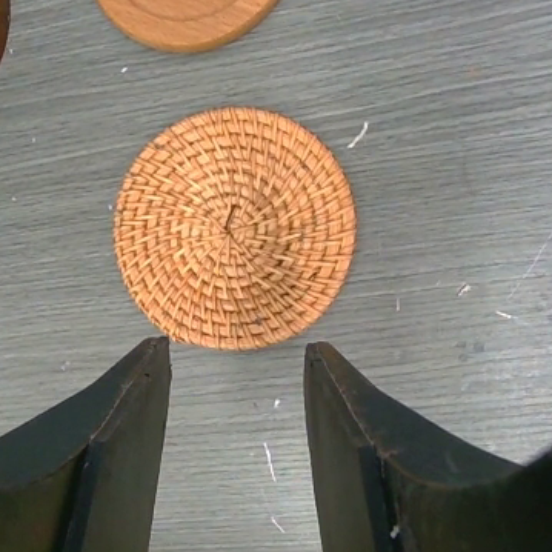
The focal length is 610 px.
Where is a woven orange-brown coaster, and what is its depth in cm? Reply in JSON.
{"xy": [237, 205], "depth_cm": 24.1}
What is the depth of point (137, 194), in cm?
24.9
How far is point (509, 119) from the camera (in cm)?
22.7
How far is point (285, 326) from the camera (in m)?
0.24
